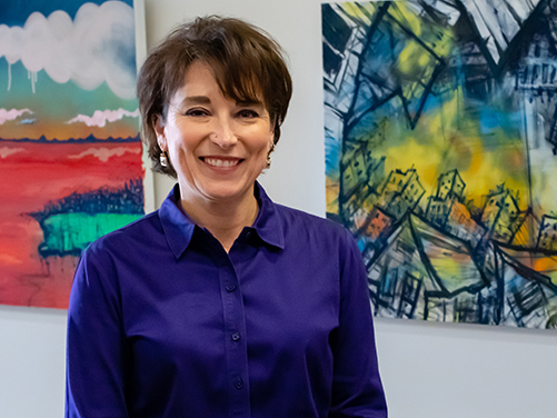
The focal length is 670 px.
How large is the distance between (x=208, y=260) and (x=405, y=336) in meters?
0.98

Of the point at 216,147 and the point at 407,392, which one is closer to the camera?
the point at 216,147

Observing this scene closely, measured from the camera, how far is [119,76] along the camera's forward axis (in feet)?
6.58

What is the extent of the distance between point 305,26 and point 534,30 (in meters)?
0.62

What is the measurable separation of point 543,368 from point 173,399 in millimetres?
1185

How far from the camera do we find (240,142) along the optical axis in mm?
1058

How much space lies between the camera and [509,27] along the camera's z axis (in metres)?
1.71

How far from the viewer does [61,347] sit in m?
2.22

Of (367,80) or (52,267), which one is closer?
(367,80)

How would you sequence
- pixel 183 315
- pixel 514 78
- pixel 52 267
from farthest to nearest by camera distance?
pixel 52 267, pixel 514 78, pixel 183 315

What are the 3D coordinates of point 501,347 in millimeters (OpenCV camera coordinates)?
(620, 384, 1828)

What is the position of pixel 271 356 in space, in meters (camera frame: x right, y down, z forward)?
(-0.01, 0.23, 1.05)

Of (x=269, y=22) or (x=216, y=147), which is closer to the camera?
(x=216, y=147)

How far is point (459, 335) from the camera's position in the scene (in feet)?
6.10

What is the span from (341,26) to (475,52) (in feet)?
1.20

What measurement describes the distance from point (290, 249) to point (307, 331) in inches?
5.9

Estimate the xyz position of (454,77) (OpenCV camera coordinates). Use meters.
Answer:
(0.46, -0.35, 1.76)

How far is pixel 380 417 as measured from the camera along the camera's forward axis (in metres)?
1.15

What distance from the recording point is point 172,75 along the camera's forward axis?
1.06 m

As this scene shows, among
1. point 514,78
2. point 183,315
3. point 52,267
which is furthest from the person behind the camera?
point 52,267

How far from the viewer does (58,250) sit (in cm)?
214

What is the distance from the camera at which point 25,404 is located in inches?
89.7

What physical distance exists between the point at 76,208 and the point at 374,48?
104 centimetres
